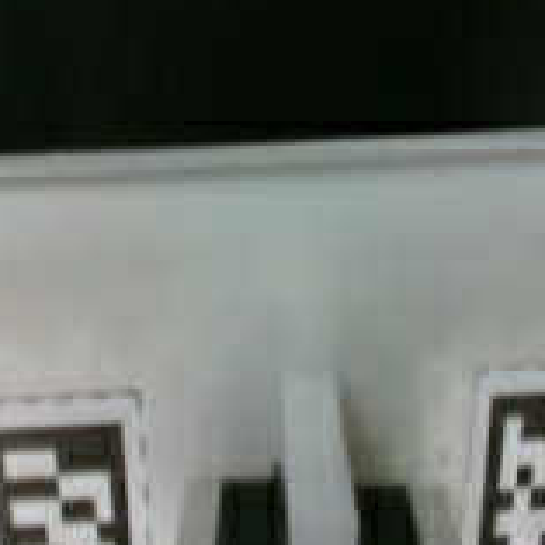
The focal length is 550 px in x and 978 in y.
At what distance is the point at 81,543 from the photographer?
0.116m

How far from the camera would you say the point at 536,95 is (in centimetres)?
13.6

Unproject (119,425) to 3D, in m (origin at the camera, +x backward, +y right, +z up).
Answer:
(-0.110, -0.030, -0.017)

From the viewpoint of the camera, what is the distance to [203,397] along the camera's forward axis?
0.358 ft

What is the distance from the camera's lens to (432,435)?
0.113 m

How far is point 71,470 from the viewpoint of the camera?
0.368 feet

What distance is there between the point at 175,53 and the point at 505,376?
0.083 metres

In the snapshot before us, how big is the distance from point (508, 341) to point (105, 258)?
7.8cm

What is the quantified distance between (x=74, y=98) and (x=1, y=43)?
17 millimetres

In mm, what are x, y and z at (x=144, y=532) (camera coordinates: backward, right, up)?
(-116, -27, -30)

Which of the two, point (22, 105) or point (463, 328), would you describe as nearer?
point (463, 328)

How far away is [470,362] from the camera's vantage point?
10.9 cm

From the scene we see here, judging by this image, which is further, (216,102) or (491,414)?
(216,102)

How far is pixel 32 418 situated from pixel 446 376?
0.082 m

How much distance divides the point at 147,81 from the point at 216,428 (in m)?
0.051

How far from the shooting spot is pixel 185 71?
0.130 m

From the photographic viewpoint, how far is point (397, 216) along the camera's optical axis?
4.00 inches

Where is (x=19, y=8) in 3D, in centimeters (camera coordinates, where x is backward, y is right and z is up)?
(-12.5, -5.8, 3.4)

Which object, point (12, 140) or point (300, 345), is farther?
point (12, 140)

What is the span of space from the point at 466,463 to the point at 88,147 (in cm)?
9.5

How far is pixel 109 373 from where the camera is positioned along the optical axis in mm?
107
